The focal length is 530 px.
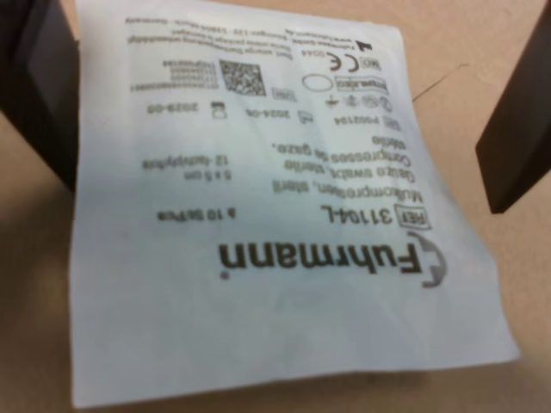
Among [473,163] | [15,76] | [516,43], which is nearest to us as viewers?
[15,76]

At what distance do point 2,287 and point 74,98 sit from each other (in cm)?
3.9

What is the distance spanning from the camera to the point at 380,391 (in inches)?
4.08

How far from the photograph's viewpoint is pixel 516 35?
18.3 cm

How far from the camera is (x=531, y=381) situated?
0.362ft

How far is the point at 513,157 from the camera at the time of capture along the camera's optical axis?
0.334ft

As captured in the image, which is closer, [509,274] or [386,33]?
[509,274]

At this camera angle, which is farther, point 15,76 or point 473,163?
point 473,163

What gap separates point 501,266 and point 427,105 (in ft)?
0.174

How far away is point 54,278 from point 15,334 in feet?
0.041

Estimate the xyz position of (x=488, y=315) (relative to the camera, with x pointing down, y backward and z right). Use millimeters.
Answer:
(23, -110, 43)

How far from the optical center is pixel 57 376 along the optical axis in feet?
0.314

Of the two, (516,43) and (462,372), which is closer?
(462,372)

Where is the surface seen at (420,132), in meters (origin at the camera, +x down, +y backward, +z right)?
(-0.020, -0.143, 0.038)

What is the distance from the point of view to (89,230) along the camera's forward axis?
9.1 cm

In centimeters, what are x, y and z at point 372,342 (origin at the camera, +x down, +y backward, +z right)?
(2.4, -9.3, 1.7)

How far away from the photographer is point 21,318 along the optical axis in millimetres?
100

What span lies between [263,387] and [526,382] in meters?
0.055

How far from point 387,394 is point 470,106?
9.2cm

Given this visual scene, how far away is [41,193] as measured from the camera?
0.117 meters

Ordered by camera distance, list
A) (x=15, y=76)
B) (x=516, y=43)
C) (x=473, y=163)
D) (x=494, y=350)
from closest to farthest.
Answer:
(x=15, y=76) → (x=494, y=350) → (x=473, y=163) → (x=516, y=43)

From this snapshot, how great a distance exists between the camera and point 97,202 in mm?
94
